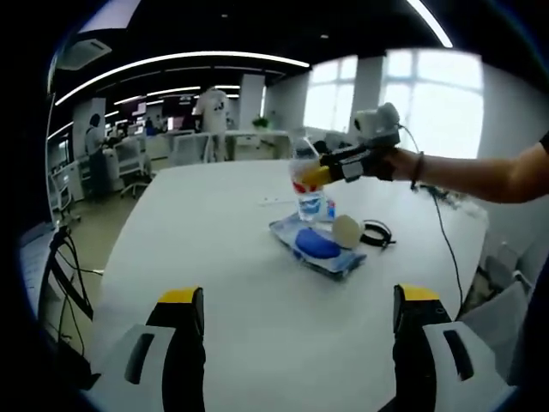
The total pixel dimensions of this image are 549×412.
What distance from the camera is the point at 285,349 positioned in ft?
0.644

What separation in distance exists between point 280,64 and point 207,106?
11.444ft

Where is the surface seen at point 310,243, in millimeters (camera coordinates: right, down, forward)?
(42, 71, 398)

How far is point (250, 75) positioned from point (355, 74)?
3.582 metres

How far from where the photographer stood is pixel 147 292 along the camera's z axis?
226mm

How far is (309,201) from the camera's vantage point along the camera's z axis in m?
0.313

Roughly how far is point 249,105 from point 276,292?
594.9 centimetres

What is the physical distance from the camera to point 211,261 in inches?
12.98

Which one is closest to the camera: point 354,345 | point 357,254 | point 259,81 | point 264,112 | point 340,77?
point 354,345

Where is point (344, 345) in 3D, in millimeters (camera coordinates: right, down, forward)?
(77, 195, 204)

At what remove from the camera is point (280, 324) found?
0.234 m

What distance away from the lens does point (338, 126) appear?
10.890 feet

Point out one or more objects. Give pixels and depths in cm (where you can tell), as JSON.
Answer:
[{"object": "beige cup", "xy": [347, 231], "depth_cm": 40.8}, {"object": "blue-and-white packet", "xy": [338, 263], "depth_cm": 34.5}, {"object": "black cable coil", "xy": [376, 233]}, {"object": "thin cable", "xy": [445, 237]}]

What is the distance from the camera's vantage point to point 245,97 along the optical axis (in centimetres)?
477.2

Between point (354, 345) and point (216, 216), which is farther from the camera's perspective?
point (216, 216)

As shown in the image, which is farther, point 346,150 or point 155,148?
point 155,148

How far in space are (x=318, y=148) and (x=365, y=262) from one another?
2565 millimetres

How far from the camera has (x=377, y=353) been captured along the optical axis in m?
0.186
